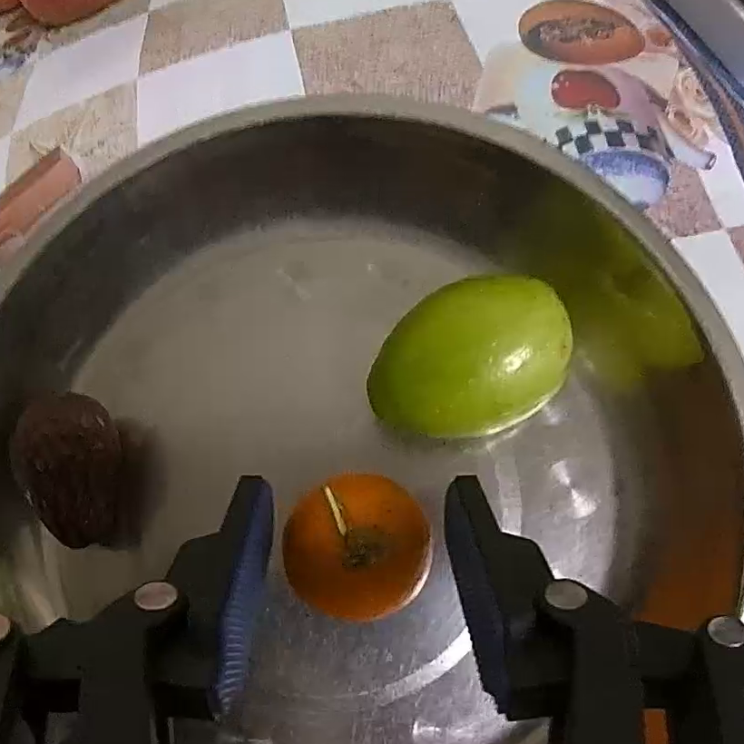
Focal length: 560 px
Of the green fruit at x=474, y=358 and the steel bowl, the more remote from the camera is the steel bowl.
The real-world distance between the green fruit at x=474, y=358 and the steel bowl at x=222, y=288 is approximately 87 millimeters.
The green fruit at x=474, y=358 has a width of 47 millimeters.
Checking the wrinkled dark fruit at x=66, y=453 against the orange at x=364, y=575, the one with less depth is the orange.
